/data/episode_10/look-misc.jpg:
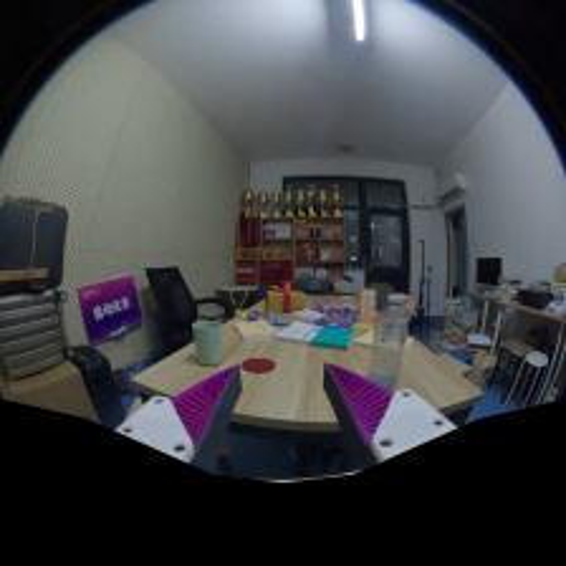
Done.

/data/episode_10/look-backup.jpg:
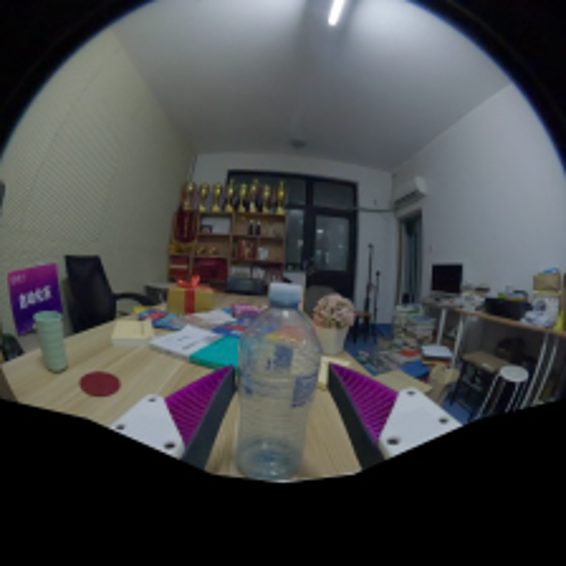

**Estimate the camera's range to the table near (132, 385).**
0.3 m

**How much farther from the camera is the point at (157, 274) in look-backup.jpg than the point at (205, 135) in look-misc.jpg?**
0.6 m

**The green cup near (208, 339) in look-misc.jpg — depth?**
0.5 m

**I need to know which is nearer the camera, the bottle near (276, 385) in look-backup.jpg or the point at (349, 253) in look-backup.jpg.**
the bottle near (276, 385) in look-backup.jpg

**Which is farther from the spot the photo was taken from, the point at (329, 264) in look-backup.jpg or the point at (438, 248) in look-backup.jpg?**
the point at (329, 264) in look-backup.jpg

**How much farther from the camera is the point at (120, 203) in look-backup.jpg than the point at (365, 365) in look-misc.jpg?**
1.2 m

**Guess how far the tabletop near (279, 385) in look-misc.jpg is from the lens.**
0.5 m

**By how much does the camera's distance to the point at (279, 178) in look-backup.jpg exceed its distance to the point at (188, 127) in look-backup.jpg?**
1.2 m

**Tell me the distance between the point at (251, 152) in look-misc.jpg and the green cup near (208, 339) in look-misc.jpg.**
3.8 m

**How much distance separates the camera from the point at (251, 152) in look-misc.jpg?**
3.4 m

